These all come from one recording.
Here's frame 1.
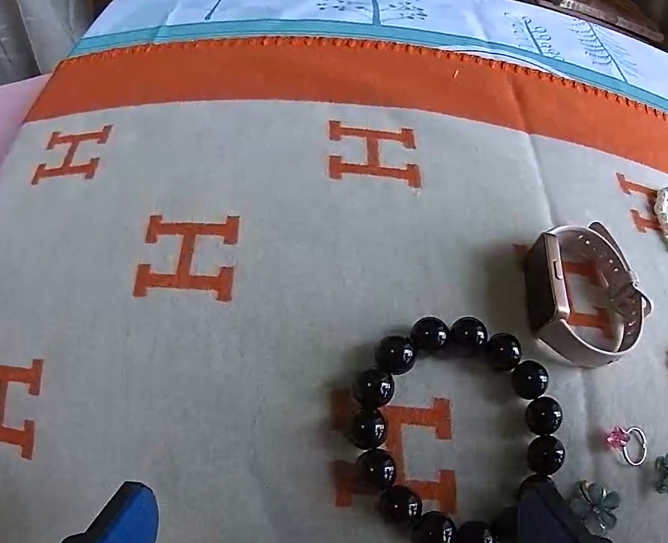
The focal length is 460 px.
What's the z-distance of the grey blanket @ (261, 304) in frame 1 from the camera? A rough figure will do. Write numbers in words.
Nineteen centimetres
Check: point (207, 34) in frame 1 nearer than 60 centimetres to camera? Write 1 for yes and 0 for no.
1
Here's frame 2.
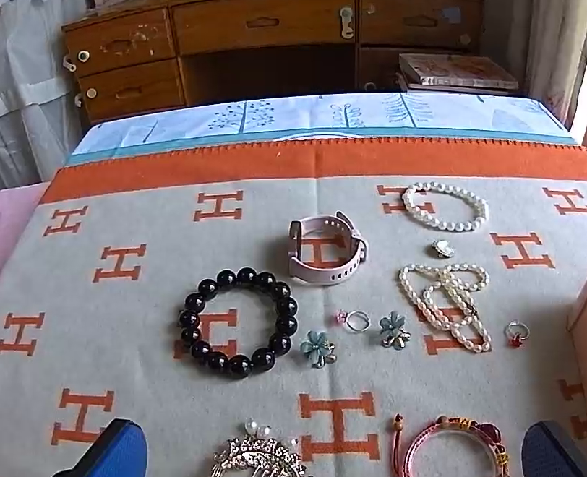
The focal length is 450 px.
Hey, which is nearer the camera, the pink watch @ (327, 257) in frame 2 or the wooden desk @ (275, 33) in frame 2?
The pink watch
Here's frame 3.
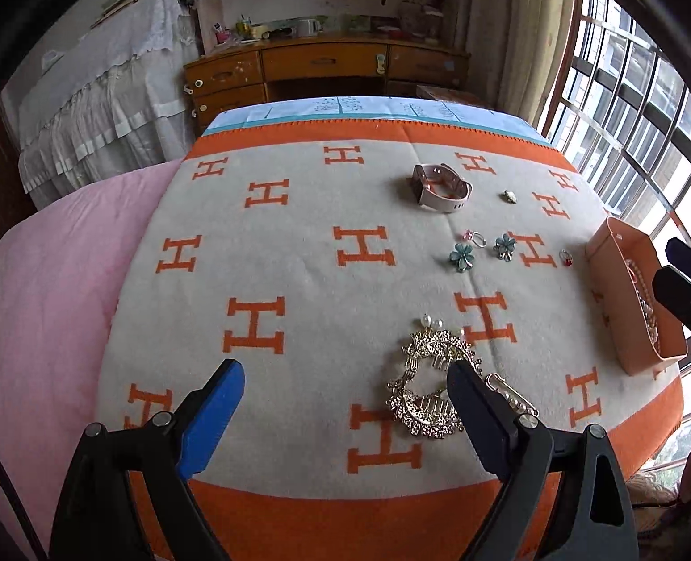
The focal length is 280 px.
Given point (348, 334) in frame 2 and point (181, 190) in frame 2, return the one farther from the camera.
Point (181, 190) in frame 2
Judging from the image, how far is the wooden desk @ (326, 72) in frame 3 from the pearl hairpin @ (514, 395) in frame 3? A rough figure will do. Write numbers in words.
One hundred seventeen centimetres
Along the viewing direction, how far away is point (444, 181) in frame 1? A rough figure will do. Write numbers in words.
Twenty-three centimetres
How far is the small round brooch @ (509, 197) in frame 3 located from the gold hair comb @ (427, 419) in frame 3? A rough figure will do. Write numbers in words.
Twenty-six centimetres
